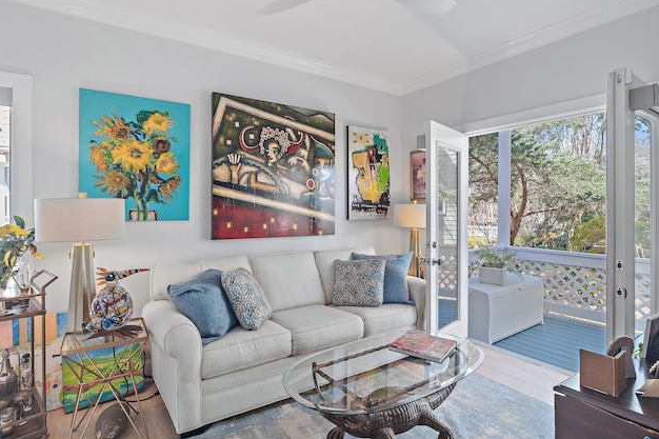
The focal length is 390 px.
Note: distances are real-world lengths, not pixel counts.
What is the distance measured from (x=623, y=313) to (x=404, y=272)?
1.72m

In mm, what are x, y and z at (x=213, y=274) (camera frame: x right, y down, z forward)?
(-791, 373, 2683)

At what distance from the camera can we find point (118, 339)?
224 centimetres

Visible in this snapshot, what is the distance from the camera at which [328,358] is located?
2.20 metres

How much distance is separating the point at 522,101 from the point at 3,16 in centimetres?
374

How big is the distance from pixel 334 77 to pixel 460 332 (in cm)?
270

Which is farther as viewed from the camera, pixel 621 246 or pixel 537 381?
pixel 537 381

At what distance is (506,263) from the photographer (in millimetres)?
4409

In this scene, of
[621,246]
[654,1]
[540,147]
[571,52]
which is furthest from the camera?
[540,147]

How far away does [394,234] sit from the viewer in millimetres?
4425

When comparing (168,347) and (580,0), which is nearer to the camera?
(168,347)

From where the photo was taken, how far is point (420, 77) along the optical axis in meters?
4.12

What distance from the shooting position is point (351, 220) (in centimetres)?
405

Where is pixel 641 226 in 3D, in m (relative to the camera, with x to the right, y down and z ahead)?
(1.72, 0.04, 2.16)

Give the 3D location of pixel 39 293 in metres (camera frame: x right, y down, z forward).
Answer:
(-1.50, 0.38, 2.05)

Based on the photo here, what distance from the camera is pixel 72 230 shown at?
2152 mm

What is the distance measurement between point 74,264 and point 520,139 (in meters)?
6.00

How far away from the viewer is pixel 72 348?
207 cm

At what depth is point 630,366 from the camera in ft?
4.77

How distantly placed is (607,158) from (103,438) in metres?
2.93

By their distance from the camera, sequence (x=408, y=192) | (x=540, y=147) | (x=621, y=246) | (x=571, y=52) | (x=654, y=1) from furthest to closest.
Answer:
(x=540, y=147)
(x=408, y=192)
(x=571, y=52)
(x=654, y=1)
(x=621, y=246)

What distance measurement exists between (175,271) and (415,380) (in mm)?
1800
